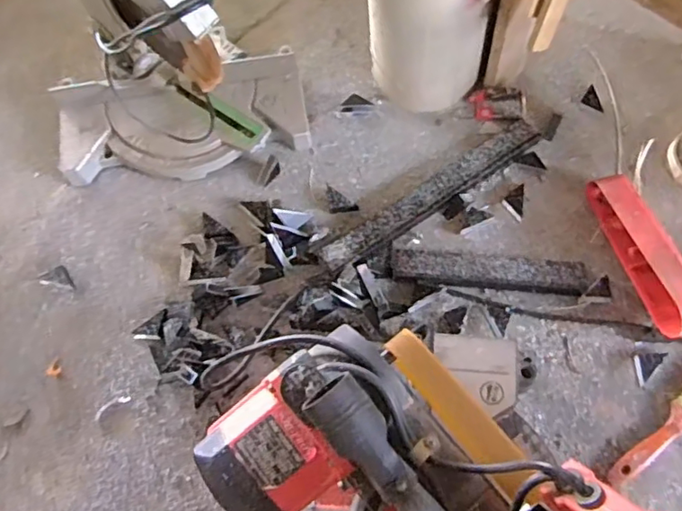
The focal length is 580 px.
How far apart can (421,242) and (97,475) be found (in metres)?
0.516

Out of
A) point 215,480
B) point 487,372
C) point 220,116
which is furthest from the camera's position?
point 220,116

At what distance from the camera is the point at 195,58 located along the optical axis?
29.35 inches

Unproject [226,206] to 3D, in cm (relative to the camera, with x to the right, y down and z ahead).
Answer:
(-16.6, -7.1, 86.8)

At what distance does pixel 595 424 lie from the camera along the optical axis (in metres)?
0.700

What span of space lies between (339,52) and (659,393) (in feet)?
2.306

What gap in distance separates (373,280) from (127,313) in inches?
13.65

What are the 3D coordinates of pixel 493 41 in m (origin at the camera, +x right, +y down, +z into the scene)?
(0.210, -0.292, 0.807)

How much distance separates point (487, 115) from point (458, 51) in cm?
12.1

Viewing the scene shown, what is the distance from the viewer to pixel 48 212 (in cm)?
89.1

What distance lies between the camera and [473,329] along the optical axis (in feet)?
2.483

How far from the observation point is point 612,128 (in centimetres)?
86.3

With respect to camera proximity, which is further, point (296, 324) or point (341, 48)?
point (341, 48)

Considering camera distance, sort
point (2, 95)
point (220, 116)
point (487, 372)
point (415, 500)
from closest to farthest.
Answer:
point (415, 500) → point (487, 372) → point (220, 116) → point (2, 95)

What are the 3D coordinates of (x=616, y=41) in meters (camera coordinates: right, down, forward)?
(0.437, -0.337, 0.921)

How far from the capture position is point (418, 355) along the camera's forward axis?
506 millimetres

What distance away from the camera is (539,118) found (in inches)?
34.42

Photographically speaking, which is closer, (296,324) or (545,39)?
(545,39)

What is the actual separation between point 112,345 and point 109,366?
30 millimetres

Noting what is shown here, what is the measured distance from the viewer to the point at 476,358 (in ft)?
2.245

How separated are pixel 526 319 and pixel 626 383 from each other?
0.482ft

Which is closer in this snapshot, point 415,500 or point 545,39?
point 415,500

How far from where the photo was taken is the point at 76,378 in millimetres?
779
